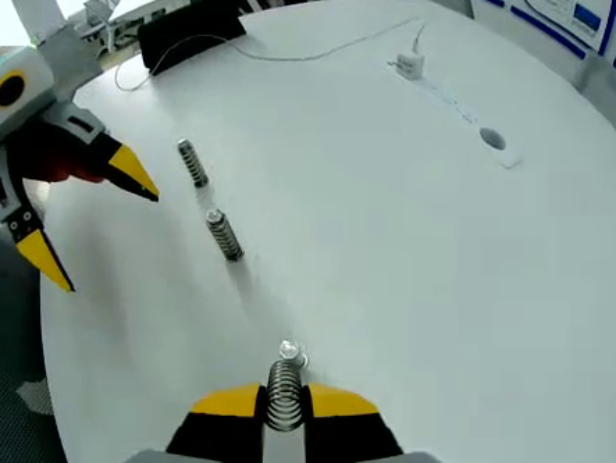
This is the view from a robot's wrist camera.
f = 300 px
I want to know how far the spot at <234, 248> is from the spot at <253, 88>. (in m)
Approx. 0.276 metres
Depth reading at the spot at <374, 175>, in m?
Approx. 0.288 metres
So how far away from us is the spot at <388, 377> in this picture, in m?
Approx. 0.189 metres
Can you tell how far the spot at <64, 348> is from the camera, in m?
Approx. 0.196 metres
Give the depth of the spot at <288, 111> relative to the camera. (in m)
Approx. 0.351 metres
